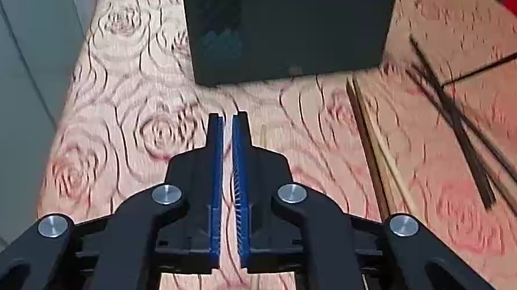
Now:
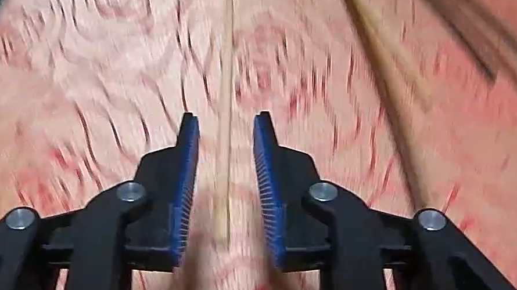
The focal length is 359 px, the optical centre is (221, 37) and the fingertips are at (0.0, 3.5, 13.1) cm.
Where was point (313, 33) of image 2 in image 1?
[336, 181]
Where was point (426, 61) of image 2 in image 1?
[431, 199]
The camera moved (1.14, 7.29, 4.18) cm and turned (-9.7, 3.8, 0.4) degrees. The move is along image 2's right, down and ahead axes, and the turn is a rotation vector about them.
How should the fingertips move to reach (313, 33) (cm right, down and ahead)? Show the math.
In image 1: (336, 181)
Lens distortion: too large to triangulate
Depth by eye ≈ 24.0 cm
Right of the camera ≈ 6.3 cm
Down from the camera ≈ -0.3 cm
Offset = (right, down, depth) - fingertips = (6.3, -0.3, 24.0) - (0.0, 3.5, 13.1) = (6.3, -3.8, 10.9) cm
Is that point where the fingertips would close? no
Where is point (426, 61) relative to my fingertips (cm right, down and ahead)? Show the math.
In image 1: (431, 199)
Lens distortion: too large to triangulate
Depth by eye ≈ 21.8 cm
Right of the camera ≈ 14.0 cm
Down from the camera ≈ 1.6 cm
Offset = (right, down, depth) - fingertips = (14.0, 1.6, 21.8) - (0.0, 3.5, 13.1) = (14.0, -1.9, 8.7) cm
Is that point where the fingertips would close? no
